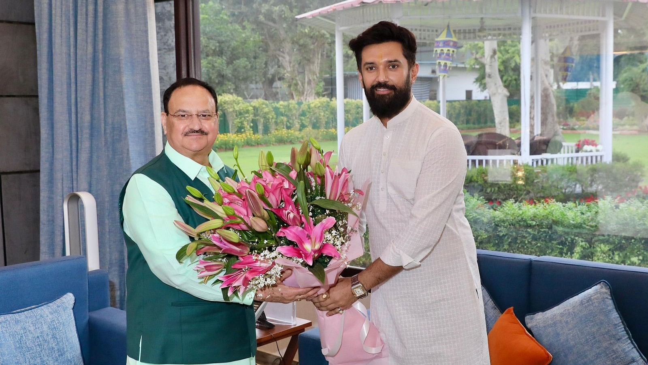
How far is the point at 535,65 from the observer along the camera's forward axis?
322 centimetres

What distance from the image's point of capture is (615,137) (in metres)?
3.04

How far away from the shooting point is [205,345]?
67.9 inches

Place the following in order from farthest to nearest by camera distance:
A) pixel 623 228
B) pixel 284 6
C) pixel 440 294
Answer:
1. pixel 284 6
2. pixel 623 228
3. pixel 440 294

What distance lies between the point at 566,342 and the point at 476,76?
57.8 inches

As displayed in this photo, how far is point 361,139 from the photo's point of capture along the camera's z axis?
197 cm

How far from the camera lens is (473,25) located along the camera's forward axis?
130 inches

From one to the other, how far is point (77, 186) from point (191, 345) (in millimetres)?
2603

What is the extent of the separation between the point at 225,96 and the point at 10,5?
1430 millimetres

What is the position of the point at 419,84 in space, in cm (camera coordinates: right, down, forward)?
(53, -54, 349)

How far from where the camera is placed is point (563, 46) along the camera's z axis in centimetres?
315

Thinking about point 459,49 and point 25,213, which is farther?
point 25,213

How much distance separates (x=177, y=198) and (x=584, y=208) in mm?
2212

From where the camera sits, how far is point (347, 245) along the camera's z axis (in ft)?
5.22

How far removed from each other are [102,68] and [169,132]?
2256mm

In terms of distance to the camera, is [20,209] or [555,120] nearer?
[555,120]

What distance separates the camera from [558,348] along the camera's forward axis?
8.35ft

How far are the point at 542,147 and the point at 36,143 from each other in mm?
3116

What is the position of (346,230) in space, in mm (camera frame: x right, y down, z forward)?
(58, 124, 1618)

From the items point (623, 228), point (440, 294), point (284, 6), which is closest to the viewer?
point (440, 294)

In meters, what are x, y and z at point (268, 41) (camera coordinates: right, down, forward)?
(-0.35, -0.88, 3.94)

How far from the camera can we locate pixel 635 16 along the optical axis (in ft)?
9.57

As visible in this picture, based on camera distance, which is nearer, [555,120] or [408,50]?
[408,50]
